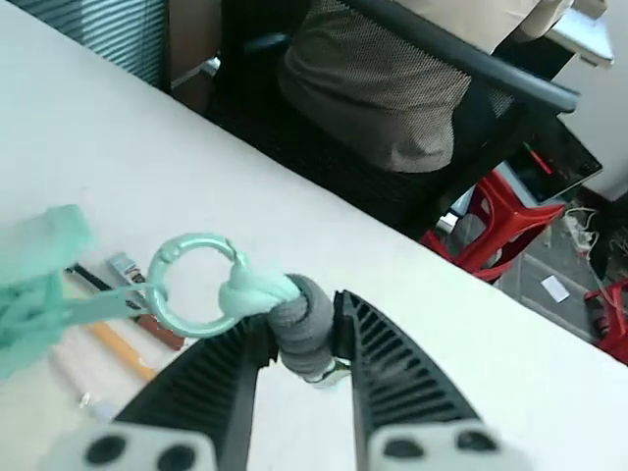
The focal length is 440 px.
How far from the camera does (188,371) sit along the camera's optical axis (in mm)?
97

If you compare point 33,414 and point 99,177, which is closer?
point 33,414

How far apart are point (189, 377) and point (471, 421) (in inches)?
2.28

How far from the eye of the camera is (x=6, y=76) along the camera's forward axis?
0.463 m

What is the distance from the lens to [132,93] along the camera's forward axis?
510 mm

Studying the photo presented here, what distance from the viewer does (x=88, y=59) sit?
519 millimetres

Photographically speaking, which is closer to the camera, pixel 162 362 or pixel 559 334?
pixel 162 362

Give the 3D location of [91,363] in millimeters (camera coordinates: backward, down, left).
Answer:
(-333, 96, 175)

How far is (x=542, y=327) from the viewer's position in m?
0.510

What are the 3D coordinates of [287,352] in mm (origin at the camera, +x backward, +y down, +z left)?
(-126, 33, 11)

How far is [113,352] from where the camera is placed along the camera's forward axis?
0.342 metres

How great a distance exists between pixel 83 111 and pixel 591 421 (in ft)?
2.040

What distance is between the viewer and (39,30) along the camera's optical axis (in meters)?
0.518

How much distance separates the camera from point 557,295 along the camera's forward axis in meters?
1.656

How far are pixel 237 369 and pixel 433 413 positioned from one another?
0.043m

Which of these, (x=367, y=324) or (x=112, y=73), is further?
(x=112, y=73)

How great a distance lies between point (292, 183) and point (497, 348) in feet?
0.939
